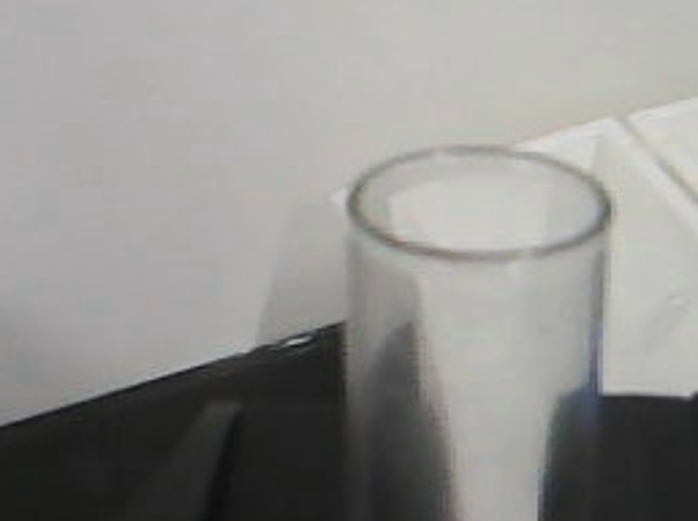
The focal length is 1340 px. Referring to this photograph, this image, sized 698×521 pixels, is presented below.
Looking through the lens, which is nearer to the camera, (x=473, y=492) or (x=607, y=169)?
(x=473, y=492)

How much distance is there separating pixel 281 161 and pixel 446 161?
596 mm

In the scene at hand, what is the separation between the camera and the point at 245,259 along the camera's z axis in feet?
2.41

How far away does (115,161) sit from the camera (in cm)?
69.1

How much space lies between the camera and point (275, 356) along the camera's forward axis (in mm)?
752

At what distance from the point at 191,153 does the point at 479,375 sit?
0.61 meters

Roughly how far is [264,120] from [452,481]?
0.61 metres

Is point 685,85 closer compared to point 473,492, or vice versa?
point 473,492

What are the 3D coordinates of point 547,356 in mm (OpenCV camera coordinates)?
(15, 7, 99)

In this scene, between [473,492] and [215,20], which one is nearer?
[473,492]

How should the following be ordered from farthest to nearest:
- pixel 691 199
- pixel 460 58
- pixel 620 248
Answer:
pixel 460 58, pixel 620 248, pixel 691 199

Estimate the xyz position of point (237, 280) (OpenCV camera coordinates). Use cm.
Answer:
(-6.0, 1.1, 74.0)

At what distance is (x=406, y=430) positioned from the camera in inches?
3.91

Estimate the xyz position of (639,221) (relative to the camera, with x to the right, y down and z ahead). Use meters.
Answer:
(0.141, -0.018, 0.637)

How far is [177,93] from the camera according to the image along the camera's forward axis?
0.68 meters

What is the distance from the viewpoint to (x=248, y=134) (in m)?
0.70

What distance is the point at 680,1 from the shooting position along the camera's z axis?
711mm

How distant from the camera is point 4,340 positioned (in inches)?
28.66

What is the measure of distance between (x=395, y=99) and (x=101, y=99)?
0.494 ft

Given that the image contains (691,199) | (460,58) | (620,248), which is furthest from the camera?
(460,58)

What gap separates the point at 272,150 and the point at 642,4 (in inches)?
8.47

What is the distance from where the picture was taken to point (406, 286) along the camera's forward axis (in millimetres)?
100

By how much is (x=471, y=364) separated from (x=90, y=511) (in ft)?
1.98
